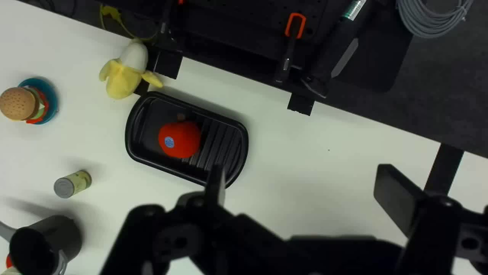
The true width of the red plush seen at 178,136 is 3.1 in.
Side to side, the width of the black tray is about 5.9 in.
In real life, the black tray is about 10.1 in long.
